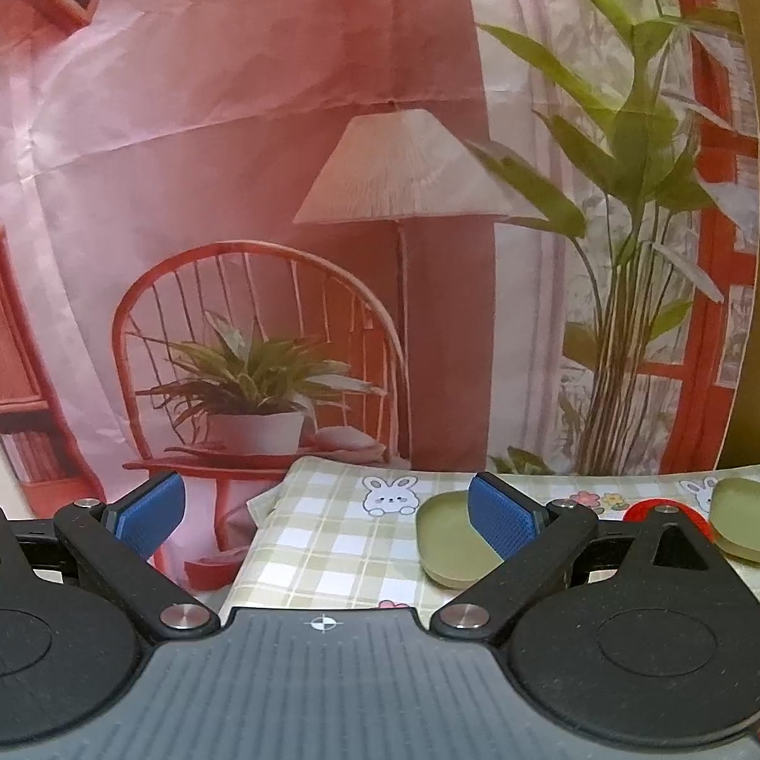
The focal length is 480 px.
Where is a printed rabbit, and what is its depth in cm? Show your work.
Location: (387, 497)
Endpoints: (365, 496), (415, 495)
Size in the image = sqrt((415 - 365)^2 + (496 - 495)^2) = 50 px
Real size: about 6.5 cm
Depth = focal length * real size / size in the image = 480 * 6.5 / 50 = 62.4 cm
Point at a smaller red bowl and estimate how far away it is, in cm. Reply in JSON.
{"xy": [637, 509], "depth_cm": 42.7}
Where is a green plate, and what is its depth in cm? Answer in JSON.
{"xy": [454, 555], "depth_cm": 47.8}
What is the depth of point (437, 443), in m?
0.658
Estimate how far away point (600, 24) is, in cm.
35.8
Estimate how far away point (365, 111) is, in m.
0.454
